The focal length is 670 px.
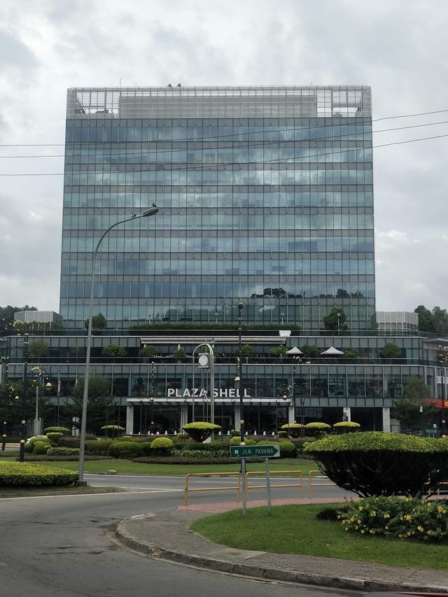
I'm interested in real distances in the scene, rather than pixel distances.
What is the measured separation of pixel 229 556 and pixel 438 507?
4619mm

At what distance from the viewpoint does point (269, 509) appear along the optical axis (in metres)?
17.6

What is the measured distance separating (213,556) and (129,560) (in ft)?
5.69

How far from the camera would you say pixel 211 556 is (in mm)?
13320

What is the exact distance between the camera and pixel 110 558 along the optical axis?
13.8 meters

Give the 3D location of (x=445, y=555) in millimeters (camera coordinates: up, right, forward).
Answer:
(-4823, 4159, 12594)

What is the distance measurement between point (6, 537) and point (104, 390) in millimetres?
61411

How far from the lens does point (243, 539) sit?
14578 millimetres

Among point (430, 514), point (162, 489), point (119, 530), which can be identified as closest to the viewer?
point (430, 514)

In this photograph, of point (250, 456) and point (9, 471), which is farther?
point (9, 471)

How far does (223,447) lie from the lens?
4719 centimetres

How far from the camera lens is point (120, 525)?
18.0 metres

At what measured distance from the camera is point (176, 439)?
52219 millimetres

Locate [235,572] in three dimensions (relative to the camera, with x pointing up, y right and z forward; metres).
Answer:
(-5.05, 0.21, 12.38)

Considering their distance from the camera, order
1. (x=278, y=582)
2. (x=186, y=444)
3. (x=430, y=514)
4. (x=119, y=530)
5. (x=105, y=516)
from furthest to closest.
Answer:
1. (x=186, y=444)
2. (x=105, y=516)
3. (x=119, y=530)
4. (x=430, y=514)
5. (x=278, y=582)

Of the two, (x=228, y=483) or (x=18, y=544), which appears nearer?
(x=18, y=544)

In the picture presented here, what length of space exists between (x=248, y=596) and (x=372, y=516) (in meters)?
5.20

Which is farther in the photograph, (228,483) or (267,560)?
(228,483)

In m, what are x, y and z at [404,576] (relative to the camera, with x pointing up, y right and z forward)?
(-4.68, 3.03, 11.29)

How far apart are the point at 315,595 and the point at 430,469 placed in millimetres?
6984

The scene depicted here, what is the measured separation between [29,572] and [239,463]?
32.3 meters

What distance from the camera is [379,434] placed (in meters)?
16.6
